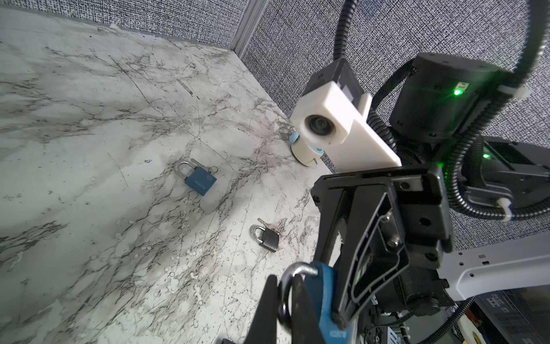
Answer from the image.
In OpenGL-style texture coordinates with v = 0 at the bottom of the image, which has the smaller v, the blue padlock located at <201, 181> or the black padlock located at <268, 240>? the black padlock
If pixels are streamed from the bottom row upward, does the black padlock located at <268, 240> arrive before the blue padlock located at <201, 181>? yes
